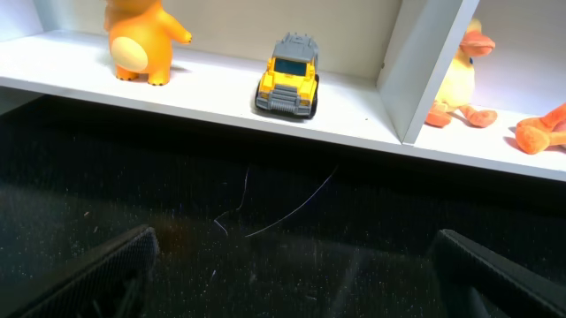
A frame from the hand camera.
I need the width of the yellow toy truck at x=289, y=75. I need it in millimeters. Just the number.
53
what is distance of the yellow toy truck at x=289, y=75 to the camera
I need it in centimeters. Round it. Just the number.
29
